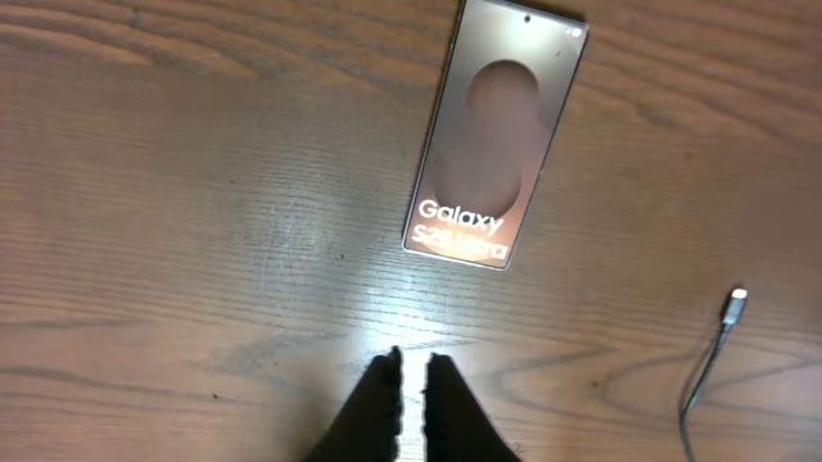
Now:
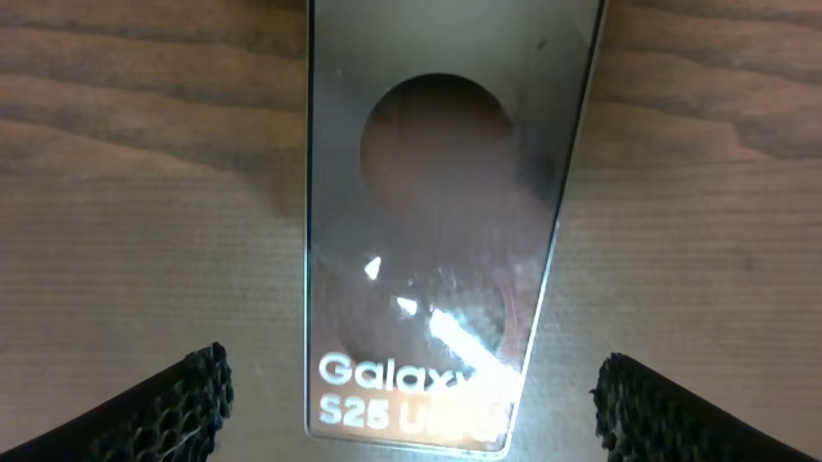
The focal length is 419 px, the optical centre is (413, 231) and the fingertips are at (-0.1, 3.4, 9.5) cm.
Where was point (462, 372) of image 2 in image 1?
[493, 217]
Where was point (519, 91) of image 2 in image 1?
[544, 75]
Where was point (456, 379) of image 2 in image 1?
[490, 220]
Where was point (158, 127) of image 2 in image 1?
[363, 66]
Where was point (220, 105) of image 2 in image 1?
[398, 59]
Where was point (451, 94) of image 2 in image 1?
[514, 71]
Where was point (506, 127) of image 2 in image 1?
[536, 91]
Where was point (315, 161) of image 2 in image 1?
[444, 94]
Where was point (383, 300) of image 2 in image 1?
[462, 172]
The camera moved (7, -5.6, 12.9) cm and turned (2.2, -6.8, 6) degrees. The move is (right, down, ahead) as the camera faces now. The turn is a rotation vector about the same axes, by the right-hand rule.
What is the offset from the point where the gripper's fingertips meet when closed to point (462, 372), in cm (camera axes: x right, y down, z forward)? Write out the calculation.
Same point in image 1: (493, 217)
Lens distortion: small
Corrected for the turn = (493, 217) rotated by (-2.2, 6.8, -6) degrees = (545, 222)
Parallax in y = 222 - 372 = -150 px
Pixels from centre = 222 - 231 = -9 px
Depth = (focal length * move down - pixels from centre * move ahead) / parallax = (419 * (-5.6) - (-9) * 12.9) / (-150) = (-2346.4 - (-116.1)) / (-150) = -2230.3 / (-150) = 14.9 cm
Right of the camera = (x - centre x) * depth / focal length = (462 - 413) * 14.9 / 419 = 1.7 cm
Down from the camera = (y - centre y) * depth / focal length = (372 - 231) * 14.9 / 419 = 5.0 cm
Offset = (right, down, depth) - fingertips = (1.7, 5.0, 14.9) - (-0.1, 3.4, 9.5) = (1.8, 1.6, 5.4) cm
Would the fingertips close on that exact spot? no
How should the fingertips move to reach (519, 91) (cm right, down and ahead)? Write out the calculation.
Same point in image 1: (544, 75)
Lens distortion: small
Corrected for the turn = (544, 75) rotated by (-2.2, 6.8, -6) degrees = (581, 71)
Parallax in x = 581 - 519 = 62 px
Pixels from centre = 581 - 413 = 168 px
Depth = (focal length * move right - pixels from centre * move ahead) / parallax = (419 * 7 - 168 * 12.9) / 62 = (2933 - 2167.2) / 62 = 765.8 / 62 = 12.4 cm
Right of the camera = (x - centre x) * depth / focal length = (519 - 413) * 12.4 / 419 = 3.1 cm
Down from the camera = (y - centre y) * depth / focal length = (91 - 231) * 12.4 / 419 = -4.1 cm
Offset = (right, down, depth) - fingertips = (3.1, -4.1, 12.4) - (-0.1, 3.4, 9.5) = (3.2, -7.5, 2.9) cm
Would the fingertips close on that exact spot? no
